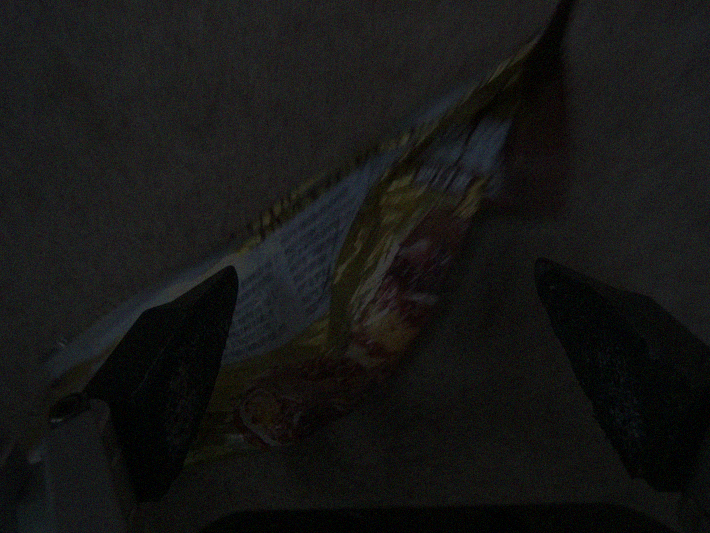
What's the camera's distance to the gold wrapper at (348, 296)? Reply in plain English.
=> I'd estimate 15.4 cm.
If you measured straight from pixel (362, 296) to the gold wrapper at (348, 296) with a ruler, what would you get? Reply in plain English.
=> Around 0.7 cm.
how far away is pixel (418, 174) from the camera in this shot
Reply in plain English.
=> 15.7 cm, roughly.
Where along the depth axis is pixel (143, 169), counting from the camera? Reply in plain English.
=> Looks like 19.0 cm.
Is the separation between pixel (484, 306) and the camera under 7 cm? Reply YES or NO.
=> NO
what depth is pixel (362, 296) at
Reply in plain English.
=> 15.0 cm or so.
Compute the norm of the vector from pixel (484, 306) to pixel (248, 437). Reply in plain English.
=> 10.9 cm
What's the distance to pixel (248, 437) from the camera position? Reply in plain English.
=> About 15.1 cm.
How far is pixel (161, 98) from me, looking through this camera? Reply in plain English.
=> 19.6 cm.
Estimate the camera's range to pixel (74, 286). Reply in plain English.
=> Looks like 18.4 cm.
